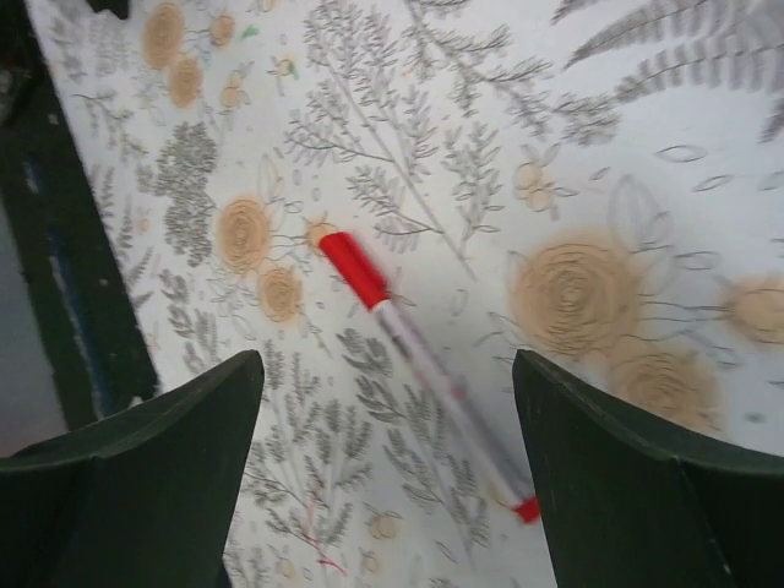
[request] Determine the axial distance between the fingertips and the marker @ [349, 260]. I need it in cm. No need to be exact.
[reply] I'd say 7 centimetres.
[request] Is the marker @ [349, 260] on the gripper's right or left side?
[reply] Hmm, left.
